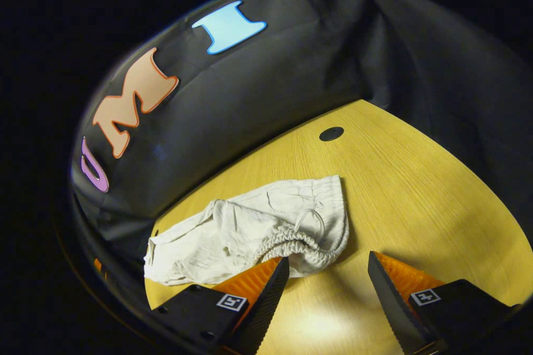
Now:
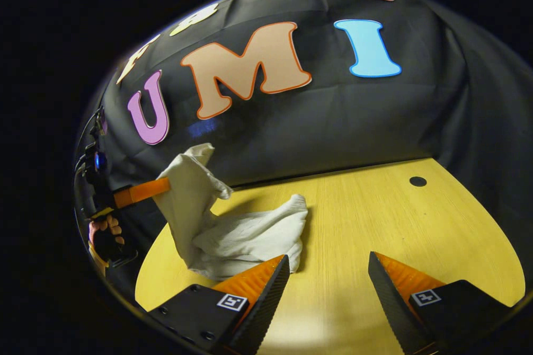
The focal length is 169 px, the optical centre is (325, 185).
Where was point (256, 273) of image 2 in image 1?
on the gripper
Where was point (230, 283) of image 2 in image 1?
on the gripper
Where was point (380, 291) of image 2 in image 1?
on the gripper
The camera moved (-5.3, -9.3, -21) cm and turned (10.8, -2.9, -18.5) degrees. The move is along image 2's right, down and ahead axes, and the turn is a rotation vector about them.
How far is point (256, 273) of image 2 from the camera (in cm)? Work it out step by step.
Same point in image 1: it moves with the camera, so can't triangulate
Depth by eye ≈ 10.6 cm
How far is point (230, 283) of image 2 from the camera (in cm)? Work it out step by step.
Same point in image 1: it moves with the camera, so can't triangulate
Depth by eye ≈ 8.6 cm
